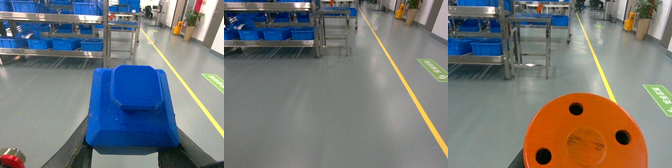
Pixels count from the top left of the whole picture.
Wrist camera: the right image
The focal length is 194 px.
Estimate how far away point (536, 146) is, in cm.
6.8
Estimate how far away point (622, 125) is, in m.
0.068
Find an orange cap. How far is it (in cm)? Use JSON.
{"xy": [585, 151], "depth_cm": 6.8}
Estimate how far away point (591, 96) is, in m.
0.077
